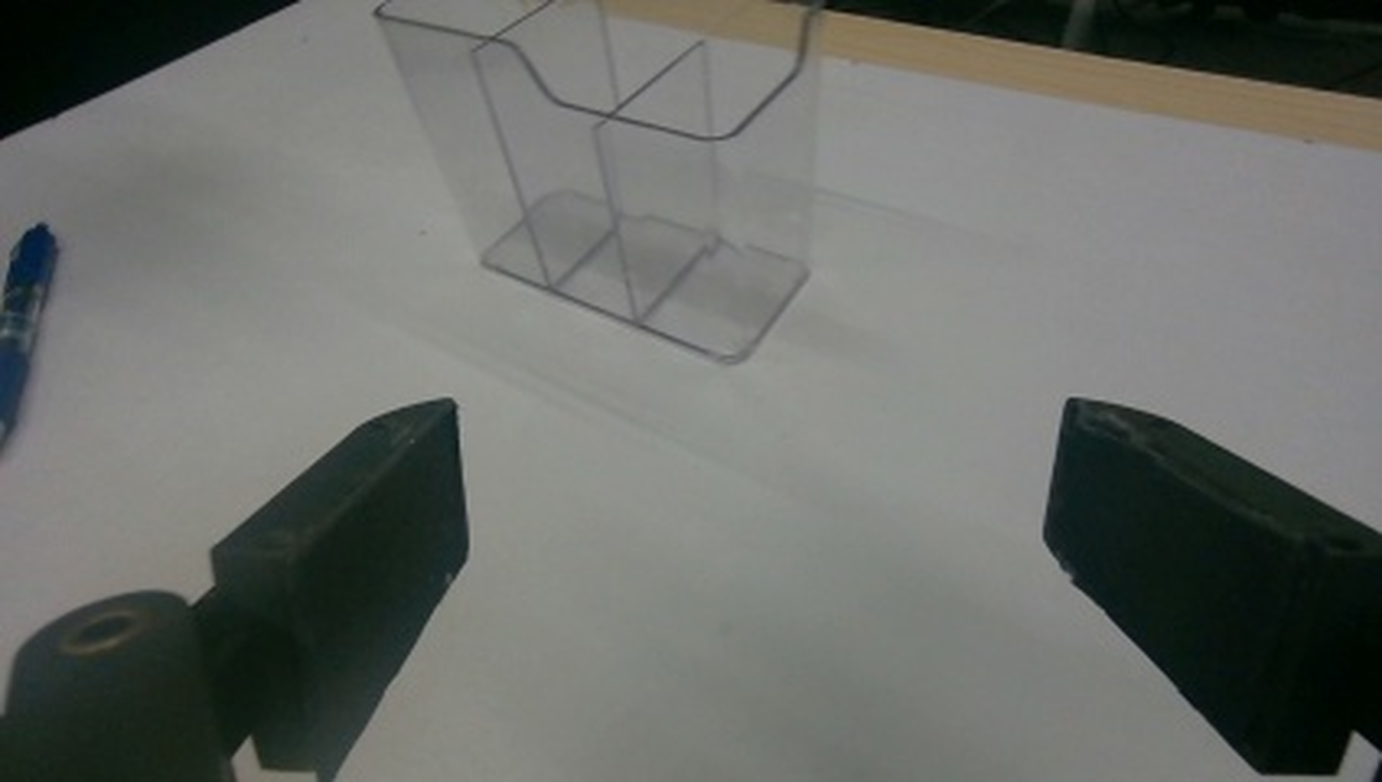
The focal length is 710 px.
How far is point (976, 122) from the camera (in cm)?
32.5
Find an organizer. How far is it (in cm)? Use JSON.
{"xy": [617, 112], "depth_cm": 20.0}
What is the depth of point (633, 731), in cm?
17.2
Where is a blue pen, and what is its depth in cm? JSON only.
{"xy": [37, 252], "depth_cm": 32.0}
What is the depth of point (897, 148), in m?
0.318
